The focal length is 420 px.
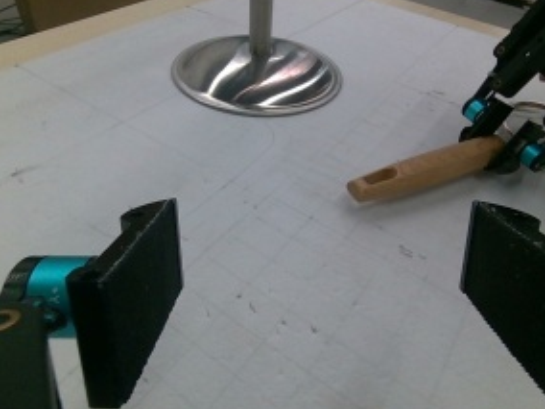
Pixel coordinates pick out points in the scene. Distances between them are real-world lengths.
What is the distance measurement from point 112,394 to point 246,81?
1.000 ft

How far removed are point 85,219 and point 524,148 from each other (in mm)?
271

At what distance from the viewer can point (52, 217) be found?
0.231 meters

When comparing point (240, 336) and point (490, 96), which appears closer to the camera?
point (240, 336)

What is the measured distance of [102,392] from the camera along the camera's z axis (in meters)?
0.074

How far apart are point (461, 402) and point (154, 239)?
0.153 meters

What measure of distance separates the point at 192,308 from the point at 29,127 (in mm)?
189

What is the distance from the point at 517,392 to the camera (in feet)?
0.580

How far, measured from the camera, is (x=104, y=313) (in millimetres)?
71

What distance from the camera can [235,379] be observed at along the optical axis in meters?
0.173

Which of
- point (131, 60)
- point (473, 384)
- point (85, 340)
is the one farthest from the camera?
point (131, 60)

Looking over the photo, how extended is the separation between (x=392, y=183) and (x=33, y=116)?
252 mm

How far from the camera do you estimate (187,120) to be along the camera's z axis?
0.310 meters

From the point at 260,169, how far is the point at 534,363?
21.2cm

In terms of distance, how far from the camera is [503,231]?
3.42 inches

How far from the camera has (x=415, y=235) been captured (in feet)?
0.791

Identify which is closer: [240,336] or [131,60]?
[240,336]

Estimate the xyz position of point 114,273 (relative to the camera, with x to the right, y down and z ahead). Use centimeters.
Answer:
(-2.8, 1.2, 7.3)

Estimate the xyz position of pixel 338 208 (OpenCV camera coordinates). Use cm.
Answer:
(4.0, 0.2, 25.3)

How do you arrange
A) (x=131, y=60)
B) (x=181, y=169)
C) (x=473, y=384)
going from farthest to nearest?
(x=131, y=60) → (x=181, y=169) → (x=473, y=384)

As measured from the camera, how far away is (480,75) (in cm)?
40.5

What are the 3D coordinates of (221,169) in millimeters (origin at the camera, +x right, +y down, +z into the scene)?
(-33, -22, 271)

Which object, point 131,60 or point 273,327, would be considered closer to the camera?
point 273,327
